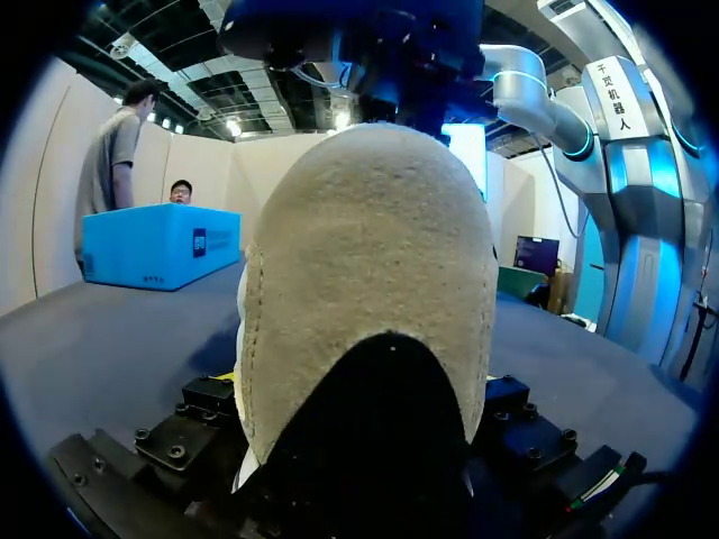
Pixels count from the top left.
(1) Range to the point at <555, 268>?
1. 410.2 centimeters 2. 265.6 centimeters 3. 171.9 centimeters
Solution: 3.
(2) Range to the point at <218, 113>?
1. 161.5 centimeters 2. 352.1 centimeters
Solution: 2.
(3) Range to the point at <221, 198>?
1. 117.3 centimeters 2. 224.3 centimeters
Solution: 2.
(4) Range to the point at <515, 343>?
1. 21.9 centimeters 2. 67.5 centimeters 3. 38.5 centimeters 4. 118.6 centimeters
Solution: 1.
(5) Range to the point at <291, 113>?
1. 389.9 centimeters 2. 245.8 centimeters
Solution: 1.
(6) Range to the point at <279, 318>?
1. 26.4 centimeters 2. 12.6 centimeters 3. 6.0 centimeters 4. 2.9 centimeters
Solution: 3.
